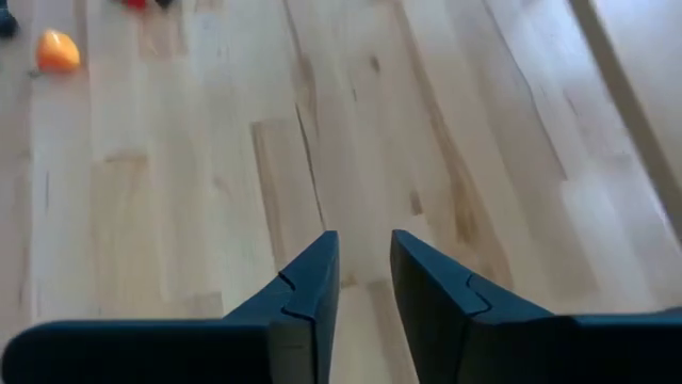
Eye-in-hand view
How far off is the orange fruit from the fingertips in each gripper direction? 24.4 centimetres left, 6.0 centimetres up, 21.2 centimetres forward
